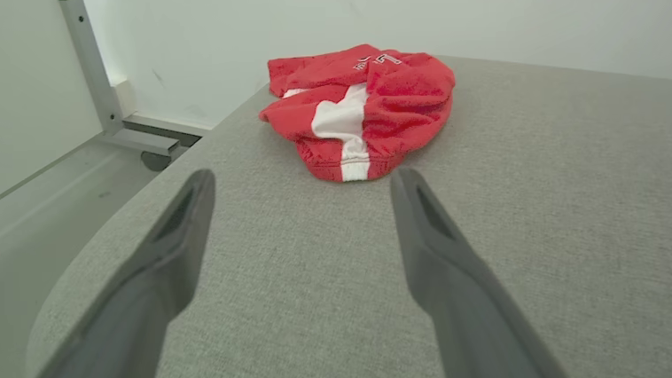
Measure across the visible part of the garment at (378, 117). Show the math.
True size: about 14.3 cm
Edges: (277, 101), (442, 127)
Apparent size = sqrt((442 - 277)^2 + (127 - 101)^2) = 167 px
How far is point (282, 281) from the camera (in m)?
0.26
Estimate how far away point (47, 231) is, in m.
0.87
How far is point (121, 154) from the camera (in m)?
1.07
